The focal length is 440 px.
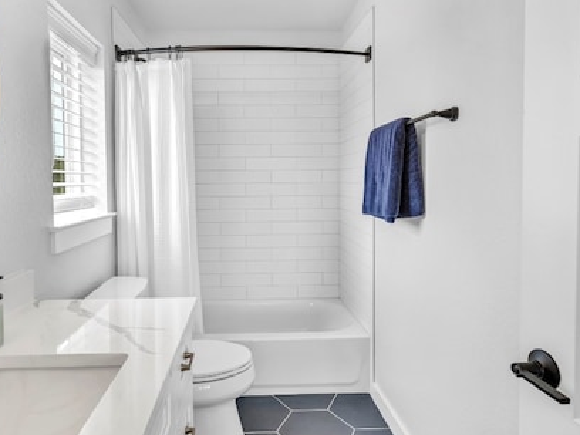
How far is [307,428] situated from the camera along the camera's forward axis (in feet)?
7.68

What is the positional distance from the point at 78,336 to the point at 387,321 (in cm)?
171

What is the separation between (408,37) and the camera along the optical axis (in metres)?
2.00

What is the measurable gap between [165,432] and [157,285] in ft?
5.21

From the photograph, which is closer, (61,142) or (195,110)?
(61,142)

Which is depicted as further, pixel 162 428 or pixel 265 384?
pixel 265 384

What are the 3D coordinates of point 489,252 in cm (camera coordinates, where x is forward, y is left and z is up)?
(139, -60, -10)

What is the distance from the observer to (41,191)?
4.91ft

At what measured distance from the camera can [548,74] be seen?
30.9 inches

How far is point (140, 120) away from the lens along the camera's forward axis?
2.35 metres

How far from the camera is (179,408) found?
3.75 feet

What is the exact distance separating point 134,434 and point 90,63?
78.4 inches

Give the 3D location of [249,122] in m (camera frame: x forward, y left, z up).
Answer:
(3.27, 0.31, 0.71)

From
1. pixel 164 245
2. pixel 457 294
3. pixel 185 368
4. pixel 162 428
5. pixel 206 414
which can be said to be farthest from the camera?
pixel 164 245

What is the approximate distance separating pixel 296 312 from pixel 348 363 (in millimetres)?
735

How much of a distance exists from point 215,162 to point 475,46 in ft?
7.15

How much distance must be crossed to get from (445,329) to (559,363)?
3.06 feet

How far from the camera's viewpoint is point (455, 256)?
63.6 inches

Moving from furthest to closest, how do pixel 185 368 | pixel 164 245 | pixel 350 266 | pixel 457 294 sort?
1. pixel 350 266
2. pixel 164 245
3. pixel 457 294
4. pixel 185 368

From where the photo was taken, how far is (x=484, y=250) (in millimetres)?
1425

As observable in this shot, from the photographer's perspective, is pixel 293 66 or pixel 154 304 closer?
pixel 154 304

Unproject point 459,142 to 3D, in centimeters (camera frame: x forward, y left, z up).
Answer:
(157, -58, 26)

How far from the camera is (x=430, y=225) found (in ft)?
6.03
